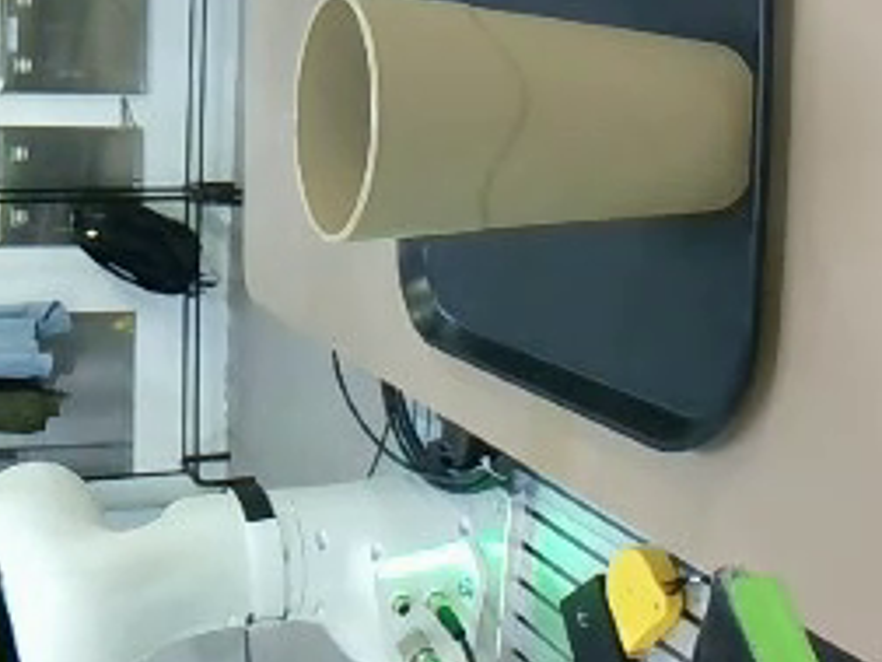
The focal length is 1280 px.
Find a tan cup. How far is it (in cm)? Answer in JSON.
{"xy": [449, 117], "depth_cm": 39.7}
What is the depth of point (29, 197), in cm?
399.4
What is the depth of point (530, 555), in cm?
92.8
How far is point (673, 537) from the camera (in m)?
0.510
